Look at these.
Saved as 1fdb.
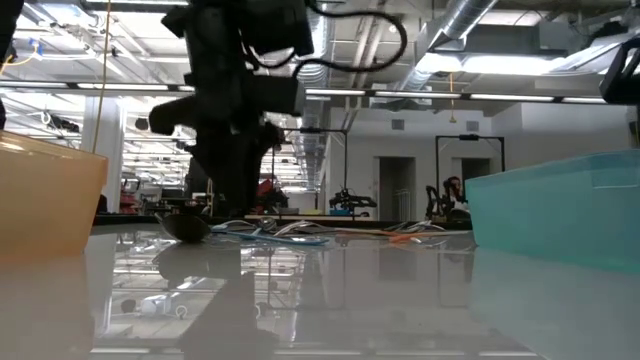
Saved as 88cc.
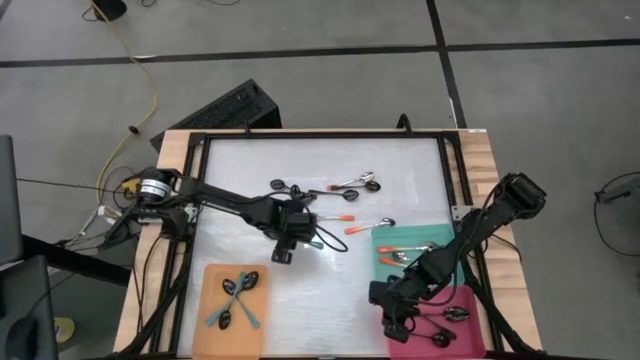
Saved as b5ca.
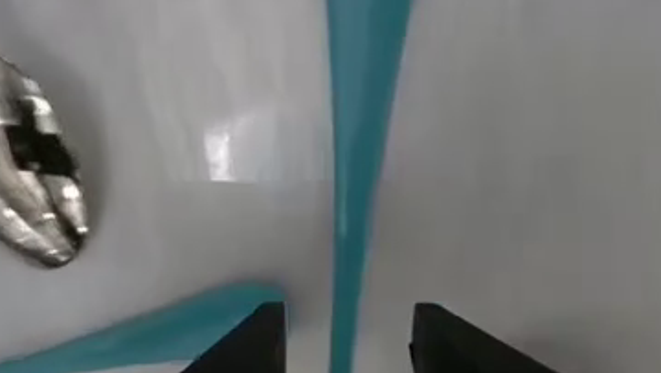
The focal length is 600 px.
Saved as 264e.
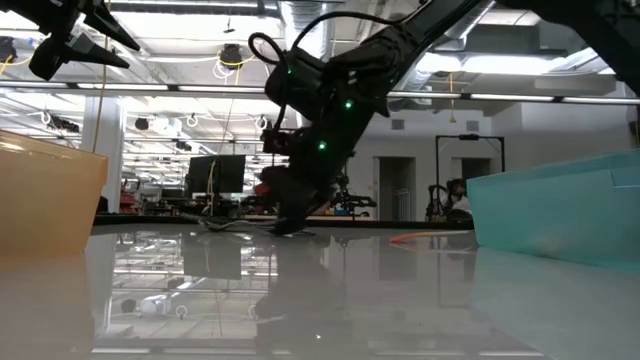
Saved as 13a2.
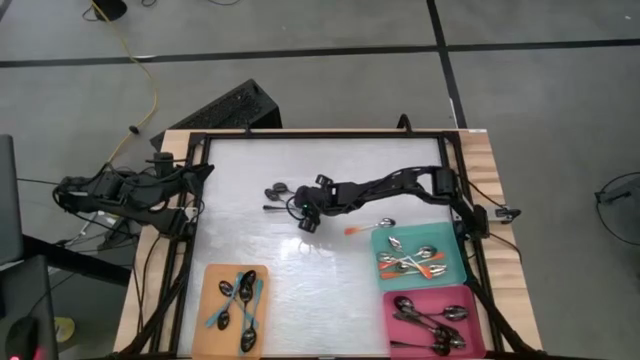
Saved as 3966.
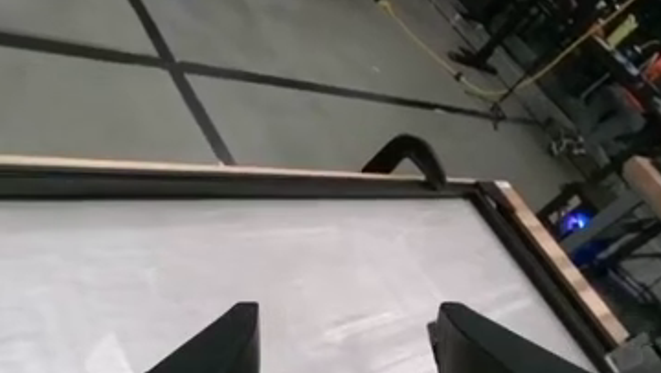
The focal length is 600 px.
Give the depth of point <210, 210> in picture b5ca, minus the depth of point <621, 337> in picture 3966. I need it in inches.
-29.0
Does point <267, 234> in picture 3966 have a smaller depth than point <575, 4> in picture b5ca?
No.
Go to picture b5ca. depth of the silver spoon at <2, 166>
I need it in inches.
5.2
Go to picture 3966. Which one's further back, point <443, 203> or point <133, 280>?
point <443, 203>
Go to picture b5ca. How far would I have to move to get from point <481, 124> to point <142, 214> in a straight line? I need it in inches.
3.0
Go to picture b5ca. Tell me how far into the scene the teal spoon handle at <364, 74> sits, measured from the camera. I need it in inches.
5.0
